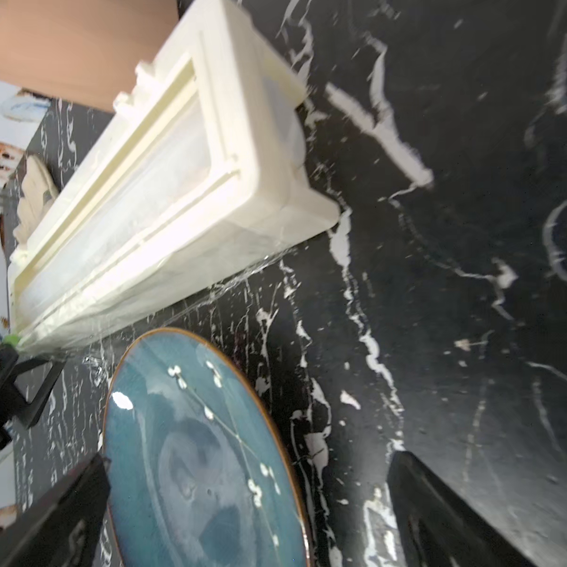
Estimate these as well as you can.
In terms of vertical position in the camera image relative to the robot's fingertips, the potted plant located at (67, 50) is further up.
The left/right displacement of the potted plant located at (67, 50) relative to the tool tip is 5.0 inches to the left.
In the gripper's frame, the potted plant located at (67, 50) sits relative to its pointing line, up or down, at 5.0 inches up.
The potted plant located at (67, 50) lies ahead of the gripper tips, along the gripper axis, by 7.9 inches.
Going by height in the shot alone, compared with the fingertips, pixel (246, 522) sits lower.
